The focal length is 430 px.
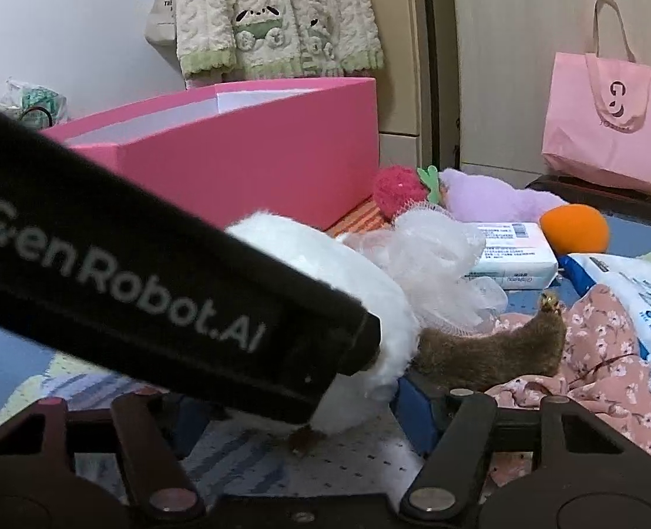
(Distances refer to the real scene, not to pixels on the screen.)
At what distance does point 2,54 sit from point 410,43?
122.0 cm

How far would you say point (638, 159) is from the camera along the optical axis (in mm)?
670

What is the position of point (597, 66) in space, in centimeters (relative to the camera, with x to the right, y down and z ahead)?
(56.7, -41.0, 71.0)

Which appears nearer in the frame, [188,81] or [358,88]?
[358,88]

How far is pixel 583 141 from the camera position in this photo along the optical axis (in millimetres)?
738

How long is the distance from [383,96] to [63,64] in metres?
1.019

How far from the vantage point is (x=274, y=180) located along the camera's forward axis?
0.871 ft

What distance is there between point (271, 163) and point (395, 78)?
1.064 m

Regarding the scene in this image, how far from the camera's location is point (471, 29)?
0.893 metres

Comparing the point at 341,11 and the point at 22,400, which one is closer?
the point at 22,400

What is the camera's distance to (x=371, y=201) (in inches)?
15.46

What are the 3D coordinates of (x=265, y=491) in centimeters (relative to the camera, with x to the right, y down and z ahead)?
(-1.9, 7.6, 13.2)

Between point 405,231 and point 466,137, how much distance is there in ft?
3.029

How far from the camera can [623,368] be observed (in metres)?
0.130

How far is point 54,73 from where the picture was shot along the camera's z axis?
1097 mm

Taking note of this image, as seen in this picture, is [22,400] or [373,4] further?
[373,4]

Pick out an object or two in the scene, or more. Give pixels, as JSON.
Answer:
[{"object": "plush", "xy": [367, 290]}]

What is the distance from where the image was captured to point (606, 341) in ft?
0.448
